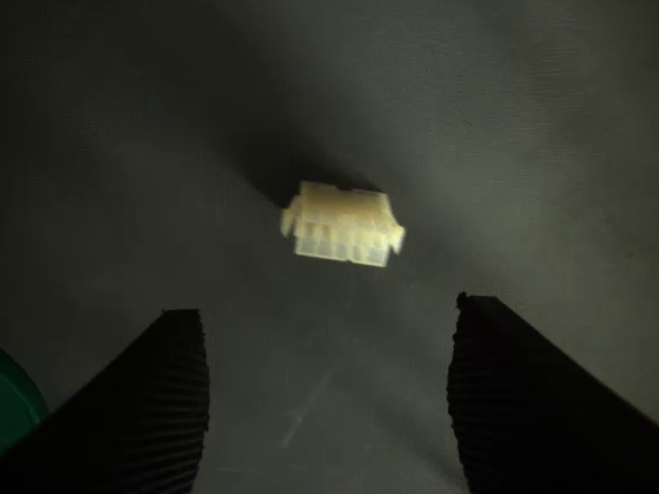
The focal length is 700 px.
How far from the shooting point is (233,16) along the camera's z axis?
164mm

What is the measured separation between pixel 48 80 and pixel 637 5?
0.141 metres

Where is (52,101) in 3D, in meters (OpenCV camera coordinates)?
(-0.068, -0.036, 0.173)

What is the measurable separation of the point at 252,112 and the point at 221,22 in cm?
2.2

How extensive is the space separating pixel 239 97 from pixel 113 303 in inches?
2.79

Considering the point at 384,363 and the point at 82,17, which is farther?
the point at 384,363

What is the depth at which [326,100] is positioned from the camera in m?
0.173

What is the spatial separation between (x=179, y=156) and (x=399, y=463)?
0.121 meters

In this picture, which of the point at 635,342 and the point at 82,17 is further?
the point at 635,342

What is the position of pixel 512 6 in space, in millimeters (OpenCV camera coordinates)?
(42, -56, 164)

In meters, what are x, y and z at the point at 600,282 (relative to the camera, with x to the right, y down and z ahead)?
(0.076, 0.010, 0.198)

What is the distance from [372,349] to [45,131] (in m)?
0.107

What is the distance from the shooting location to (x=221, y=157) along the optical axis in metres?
0.179

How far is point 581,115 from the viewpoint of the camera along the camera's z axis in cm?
17.6

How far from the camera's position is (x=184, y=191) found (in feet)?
0.602

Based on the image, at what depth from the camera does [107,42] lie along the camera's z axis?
16.7 centimetres

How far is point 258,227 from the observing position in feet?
0.620

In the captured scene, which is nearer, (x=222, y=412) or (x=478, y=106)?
(x=478, y=106)

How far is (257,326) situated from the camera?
0.666 ft

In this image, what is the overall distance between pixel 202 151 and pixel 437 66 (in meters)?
0.062

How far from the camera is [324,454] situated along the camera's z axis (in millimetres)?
225
